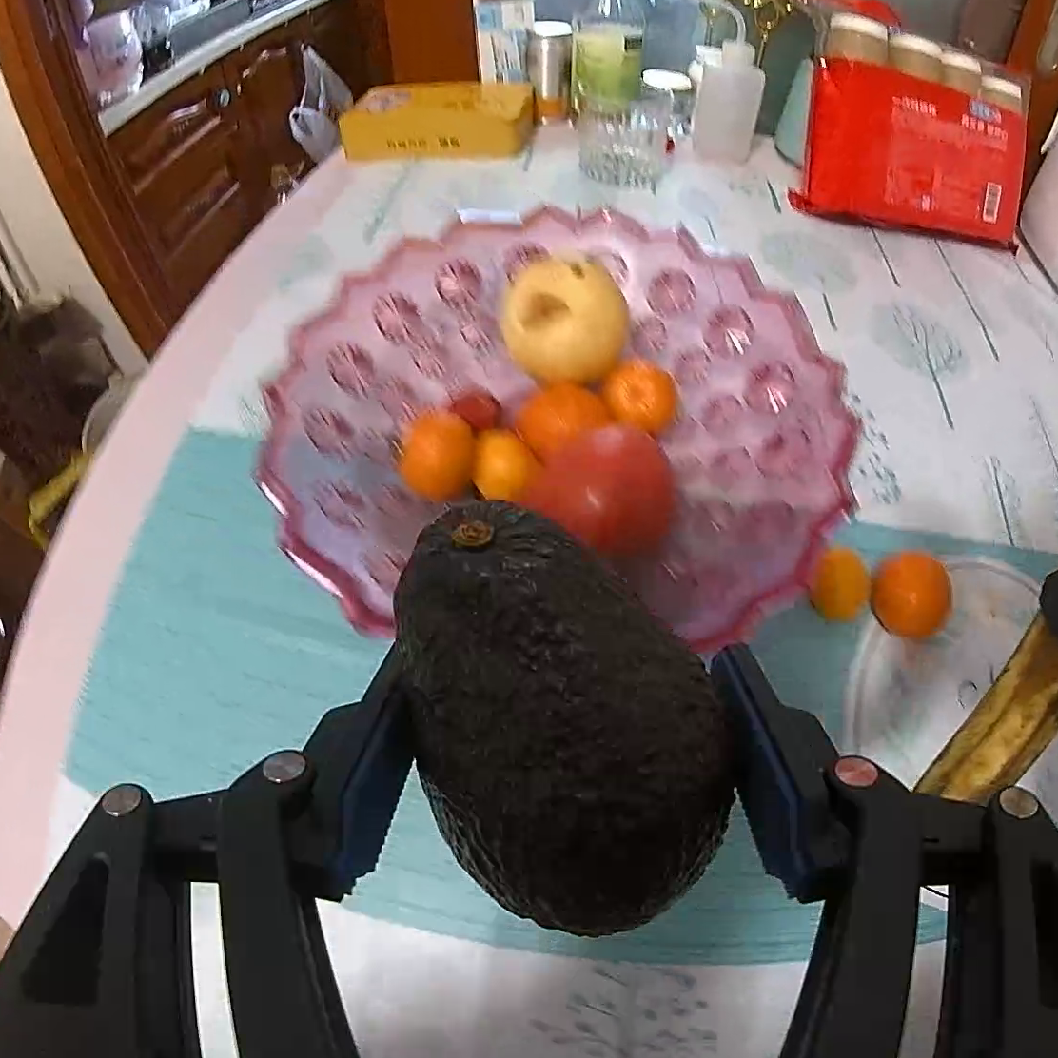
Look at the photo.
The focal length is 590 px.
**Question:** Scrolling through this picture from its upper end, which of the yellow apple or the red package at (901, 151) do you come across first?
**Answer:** the red package

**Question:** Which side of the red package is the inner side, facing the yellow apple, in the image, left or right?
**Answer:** left

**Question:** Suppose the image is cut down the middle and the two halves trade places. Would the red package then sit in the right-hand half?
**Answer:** no

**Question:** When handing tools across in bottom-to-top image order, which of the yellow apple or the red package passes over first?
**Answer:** the yellow apple

